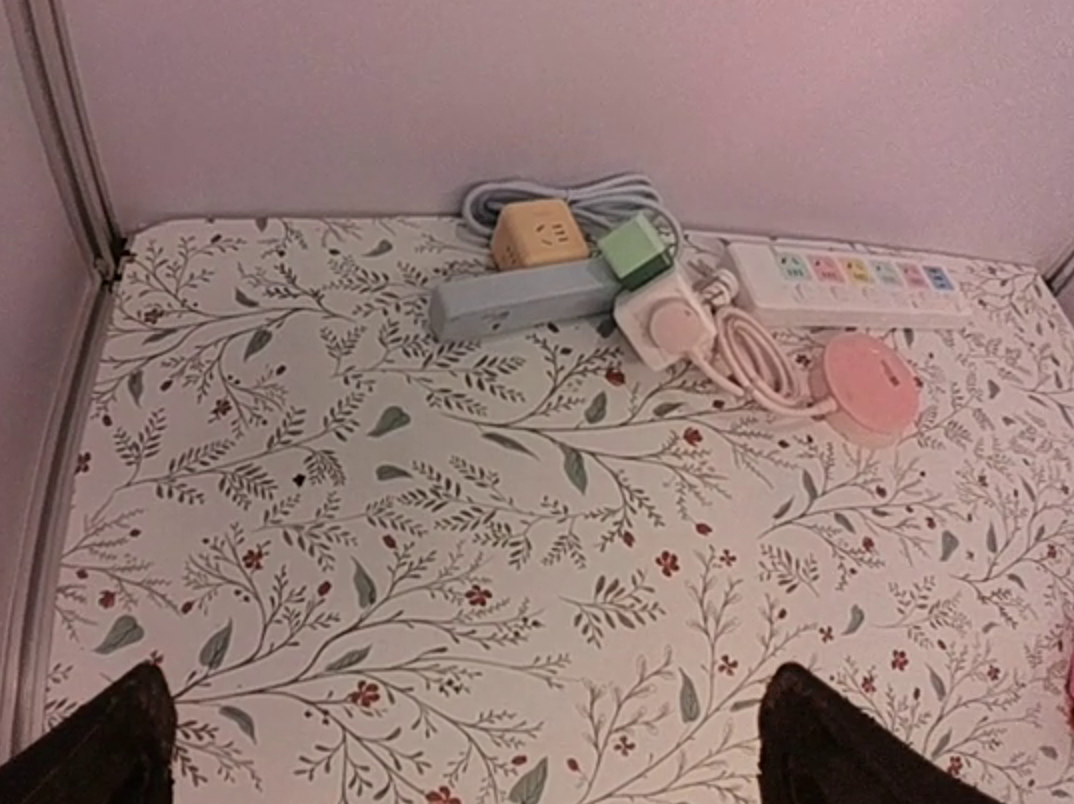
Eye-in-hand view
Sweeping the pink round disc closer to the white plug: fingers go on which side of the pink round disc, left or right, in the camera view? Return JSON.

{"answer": "right"}

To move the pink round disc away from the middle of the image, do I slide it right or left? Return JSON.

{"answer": "right"}

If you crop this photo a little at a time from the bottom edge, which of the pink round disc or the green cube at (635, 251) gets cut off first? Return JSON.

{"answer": "the pink round disc"}

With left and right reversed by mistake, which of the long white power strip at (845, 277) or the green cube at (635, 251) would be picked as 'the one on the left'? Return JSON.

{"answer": "the long white power strip"}

